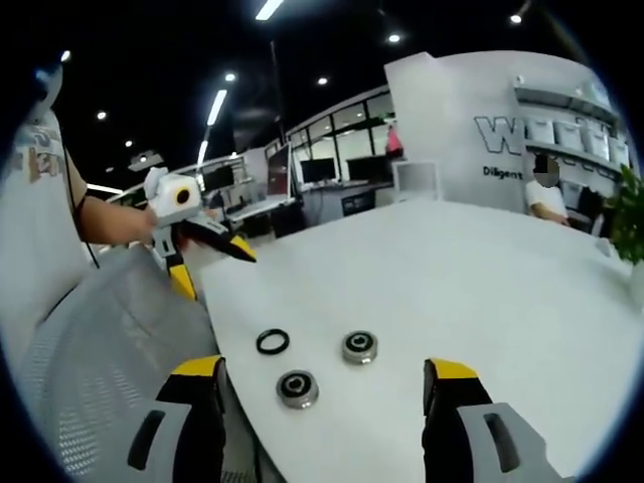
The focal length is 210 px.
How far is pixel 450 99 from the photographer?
5.414 feet

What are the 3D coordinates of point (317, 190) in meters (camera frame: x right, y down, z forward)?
(-0.084, -0.774, 2.442)

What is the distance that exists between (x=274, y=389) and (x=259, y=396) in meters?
0.019

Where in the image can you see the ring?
[271,342]

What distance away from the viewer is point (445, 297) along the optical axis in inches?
11.71

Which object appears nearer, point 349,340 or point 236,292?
point 349,340

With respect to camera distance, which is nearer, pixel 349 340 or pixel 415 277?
pixel 349 340

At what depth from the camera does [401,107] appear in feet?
6.925

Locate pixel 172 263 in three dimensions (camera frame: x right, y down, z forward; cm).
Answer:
(-19.1, 0.9, 21.9)

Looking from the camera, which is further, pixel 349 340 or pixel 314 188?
pixel 314 188

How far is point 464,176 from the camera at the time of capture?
1.968 meters

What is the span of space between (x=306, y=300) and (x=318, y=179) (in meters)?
2.655

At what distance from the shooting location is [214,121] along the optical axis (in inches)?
109.80

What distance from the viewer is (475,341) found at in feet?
0.661

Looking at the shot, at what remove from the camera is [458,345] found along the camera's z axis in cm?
20.5

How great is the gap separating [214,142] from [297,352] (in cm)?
504.3

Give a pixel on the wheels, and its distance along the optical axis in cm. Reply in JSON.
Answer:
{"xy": [297, 387], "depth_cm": 17.6}

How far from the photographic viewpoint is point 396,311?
292mm

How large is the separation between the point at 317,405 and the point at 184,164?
222.86 inches
